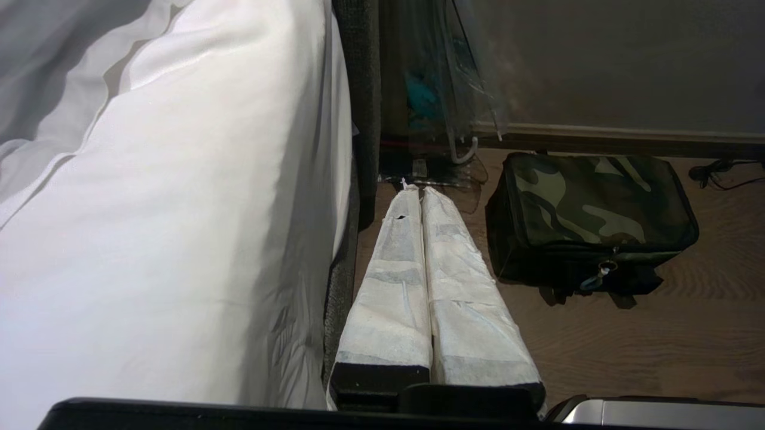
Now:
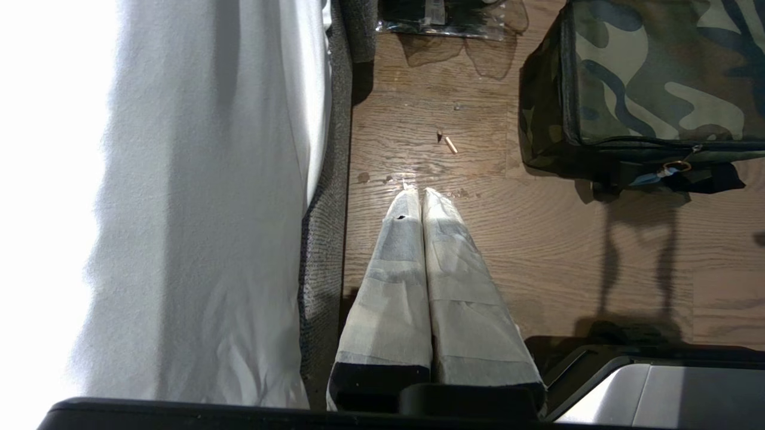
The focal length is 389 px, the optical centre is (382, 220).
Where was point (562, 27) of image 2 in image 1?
[505, 172]
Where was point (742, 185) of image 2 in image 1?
[662, 281]
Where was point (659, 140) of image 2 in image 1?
[587, 243]
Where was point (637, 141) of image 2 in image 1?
[571, 244]
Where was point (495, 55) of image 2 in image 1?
[466, 197]
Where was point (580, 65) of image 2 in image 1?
[521, 194]
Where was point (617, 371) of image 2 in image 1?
[578, 405]
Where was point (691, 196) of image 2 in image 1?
[635, 299]
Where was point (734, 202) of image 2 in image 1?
[671, 305]
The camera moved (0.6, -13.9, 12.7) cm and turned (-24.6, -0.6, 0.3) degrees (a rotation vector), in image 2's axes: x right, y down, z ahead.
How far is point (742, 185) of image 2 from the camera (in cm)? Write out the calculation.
In image 1: (662, 281)
Lens distortion: small
Without the rotation = (662, 281) rotated by (24.6, 0.6, -0.3) degrees = (676, 109)
Disparity in y = 109 − 185 = -76 px
Pixels from centre = 109 − 220 = -111 px
Depth = (focal length × move down − pixels from centre × move ahead) / disparity = (389 × (-13.9) − (-111) × 12.7) / (-76) = (-5407.1 − (-1409.7)) / (-76) = -3997.4 / (-76) = 52.6 cm
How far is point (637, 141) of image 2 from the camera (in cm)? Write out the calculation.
In image 1: (571, 244)
Lens distortion: small
Without the rotation = (571, 244) rotated by (24.6, 0.6, -0.3) degrees = (589, 69)
Disparity in y = 69 − 141 = -72 px
Pixels from centre = 69 − 220 = -151 px
Depth = (focal length × move down − pixels from centre × move ahead) / disparity = (389 × (-13.9) − (-151) × 12.7) / (-72) = (-5407.1 − (-1917.7)) / (-72) = -3489.4 / (-72) = 48.5 cm
